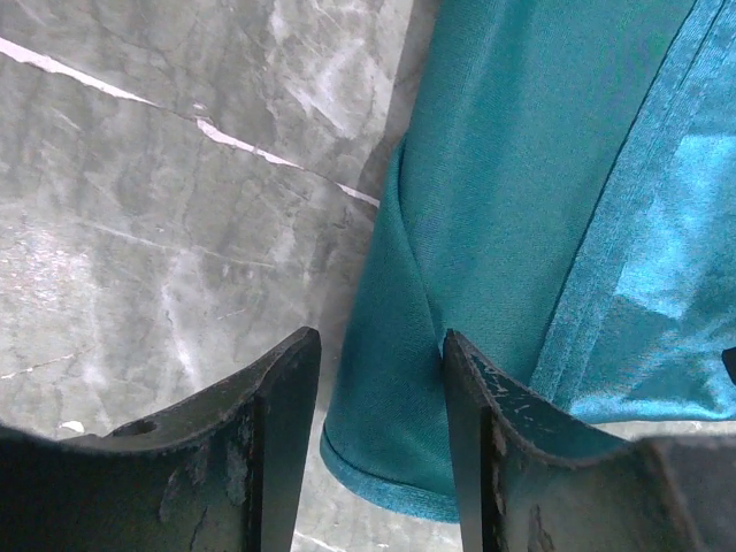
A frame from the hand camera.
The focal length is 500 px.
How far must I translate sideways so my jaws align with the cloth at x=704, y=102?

9.9 cm right.

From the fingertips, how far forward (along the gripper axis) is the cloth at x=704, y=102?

Roughly 5.8 cm.

